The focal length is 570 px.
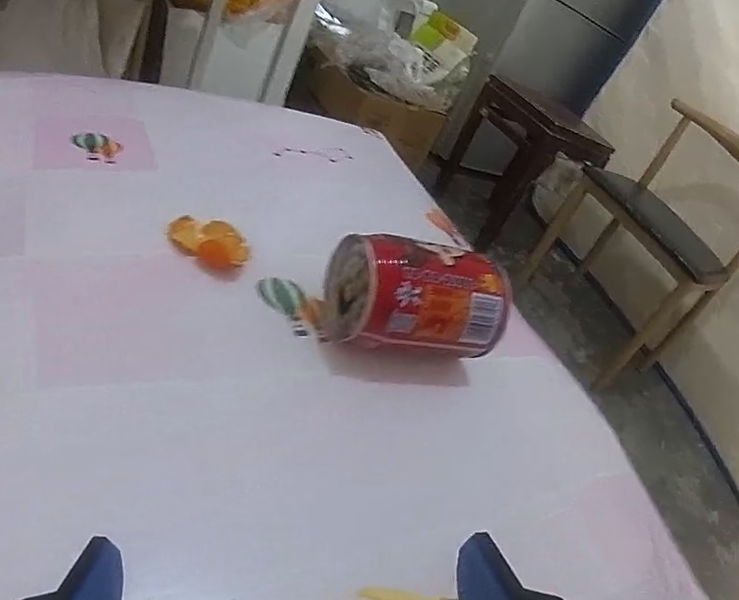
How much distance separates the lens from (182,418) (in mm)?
236

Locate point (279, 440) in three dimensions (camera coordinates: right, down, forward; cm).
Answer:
(-4.1, 6.3, 24.8)

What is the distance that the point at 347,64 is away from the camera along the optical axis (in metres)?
1.533

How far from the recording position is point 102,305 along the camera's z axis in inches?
10.51

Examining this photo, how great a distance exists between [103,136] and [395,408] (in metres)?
0.310

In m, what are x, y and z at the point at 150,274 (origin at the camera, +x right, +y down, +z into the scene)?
(-0.121, -0.017, 0.299)

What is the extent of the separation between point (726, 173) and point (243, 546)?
5.663 ft

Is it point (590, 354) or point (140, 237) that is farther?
point (590, 354)

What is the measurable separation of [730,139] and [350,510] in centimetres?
149.7

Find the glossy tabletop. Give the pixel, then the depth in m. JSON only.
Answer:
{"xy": [198, 462], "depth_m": 0.222}

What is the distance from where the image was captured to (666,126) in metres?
1.587

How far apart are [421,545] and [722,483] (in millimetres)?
1508

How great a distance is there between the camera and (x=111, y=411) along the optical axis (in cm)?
22.3

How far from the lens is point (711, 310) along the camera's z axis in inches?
56.23

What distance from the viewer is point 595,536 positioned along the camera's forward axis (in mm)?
285

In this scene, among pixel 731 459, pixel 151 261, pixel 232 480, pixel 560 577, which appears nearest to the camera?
pixel 232 480

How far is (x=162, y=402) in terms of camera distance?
238mm

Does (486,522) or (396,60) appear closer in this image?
(486,522)
